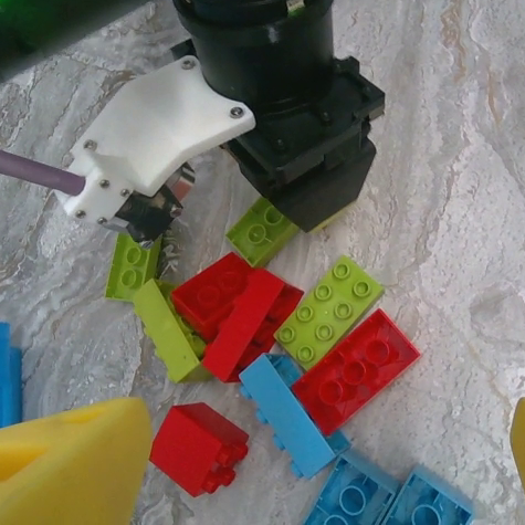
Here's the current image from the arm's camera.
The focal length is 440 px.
<question>Would it be wrong to deny that the small red brick at pixel (199, 445) is to the left of the long blue brick at pixel (286, 415), from the camera's perspective?</question>
<answer>yes</answer>
<question>If someone who confuses left with right were asked to point at the object on the right here, which would they point at, the small red brick at pixel (199, 445) or the long blue brick at pixel (286, 415)?</question>
<answer>the small red brick</answer>
